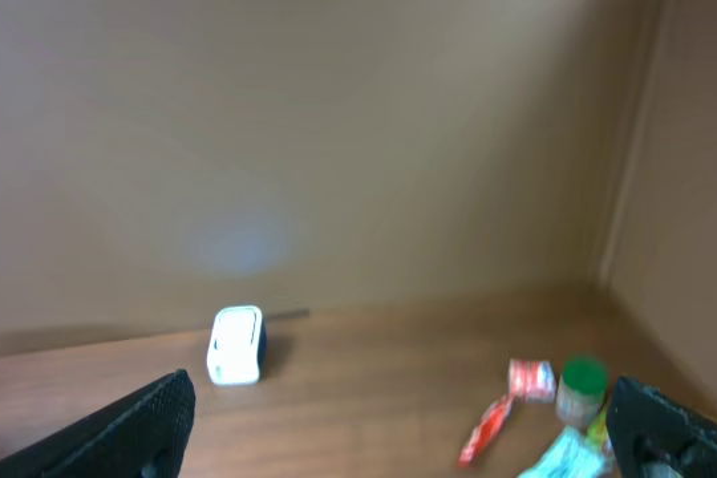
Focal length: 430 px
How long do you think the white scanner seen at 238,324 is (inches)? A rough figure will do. 6 inches
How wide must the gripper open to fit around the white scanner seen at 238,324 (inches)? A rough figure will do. 4 inches
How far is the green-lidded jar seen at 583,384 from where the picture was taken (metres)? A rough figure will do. 0.66 metres
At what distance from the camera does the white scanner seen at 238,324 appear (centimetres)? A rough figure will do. 81 centimetres
